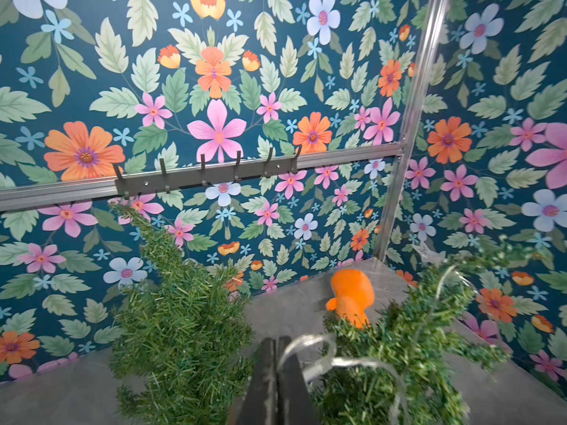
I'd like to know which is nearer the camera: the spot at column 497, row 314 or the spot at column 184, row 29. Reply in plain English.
That's the spot at column 184, row 29.
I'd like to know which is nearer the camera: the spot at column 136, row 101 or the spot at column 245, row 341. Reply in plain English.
That's the spot at column 245, row 341.
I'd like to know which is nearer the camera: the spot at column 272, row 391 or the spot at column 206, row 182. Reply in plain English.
That's the spot at column 272, row 391.
